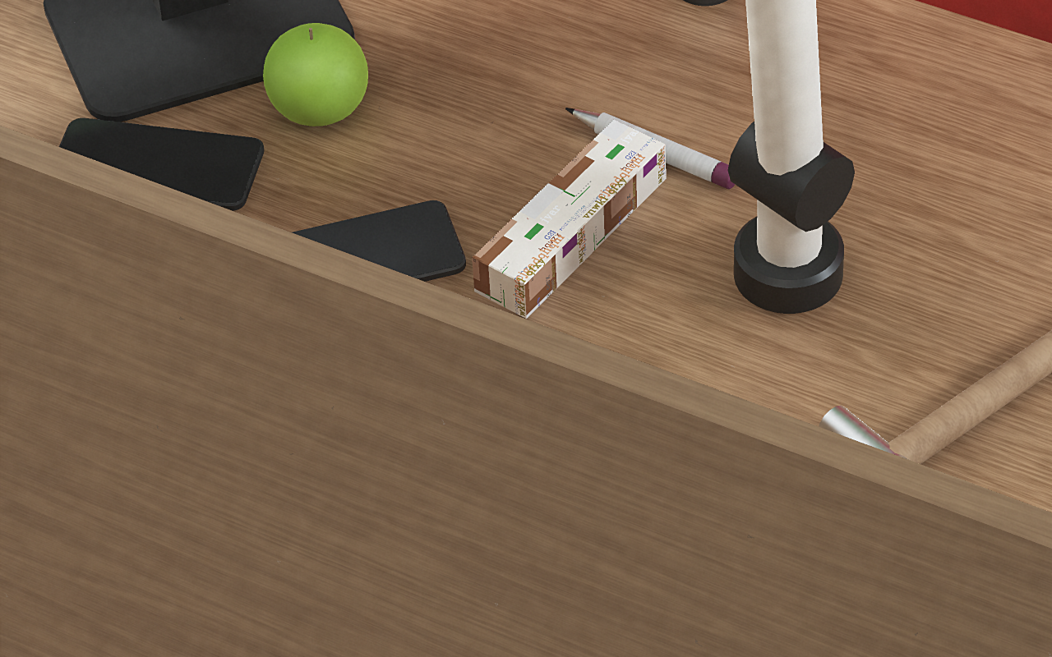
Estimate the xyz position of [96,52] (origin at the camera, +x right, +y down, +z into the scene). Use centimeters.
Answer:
(-33.8, -21.7, 261.9)

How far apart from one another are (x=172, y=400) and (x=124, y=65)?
83.2 centimetres

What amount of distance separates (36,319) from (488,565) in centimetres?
28.8

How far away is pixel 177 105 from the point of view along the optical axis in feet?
8.482

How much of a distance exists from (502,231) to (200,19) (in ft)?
1.198

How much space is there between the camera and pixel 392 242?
8.094ft

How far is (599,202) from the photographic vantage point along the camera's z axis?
2.446 m

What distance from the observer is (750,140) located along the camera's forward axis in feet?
7.696

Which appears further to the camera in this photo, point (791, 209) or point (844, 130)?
point (844, 130)

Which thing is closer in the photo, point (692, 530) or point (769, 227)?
point (692, 530)

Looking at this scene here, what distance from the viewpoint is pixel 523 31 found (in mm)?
2632

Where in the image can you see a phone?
(173,157)

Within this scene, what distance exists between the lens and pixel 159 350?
5.887 ft

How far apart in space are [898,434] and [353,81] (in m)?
0.510

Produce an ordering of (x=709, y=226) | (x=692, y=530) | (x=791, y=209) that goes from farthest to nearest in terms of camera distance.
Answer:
(x=709, y=226)
(x=791, y=209)
(x=692, y=530)

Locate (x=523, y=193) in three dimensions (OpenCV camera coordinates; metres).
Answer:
(-0.002, -0.102, 2.509)

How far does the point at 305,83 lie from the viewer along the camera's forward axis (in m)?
2.514

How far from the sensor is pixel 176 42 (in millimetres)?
2624
